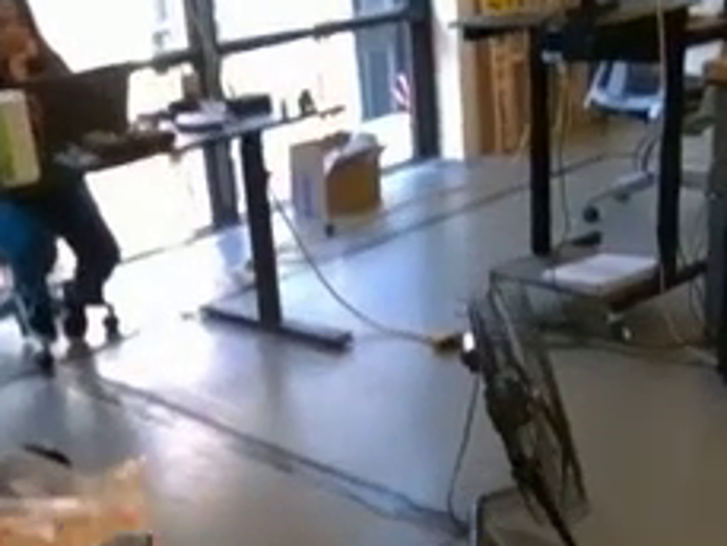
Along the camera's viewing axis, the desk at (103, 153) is 2.8 m out.
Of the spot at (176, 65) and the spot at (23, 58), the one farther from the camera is the spot at (176, 65).
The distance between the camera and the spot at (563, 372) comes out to 3.2 m.
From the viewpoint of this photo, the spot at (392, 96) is 5.7 m away.
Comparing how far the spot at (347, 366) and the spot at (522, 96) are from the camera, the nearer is the spot at (347, 366).
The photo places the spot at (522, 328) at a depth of 2.2 m.
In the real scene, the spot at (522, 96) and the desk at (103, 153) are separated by 3.4 m, point to point.
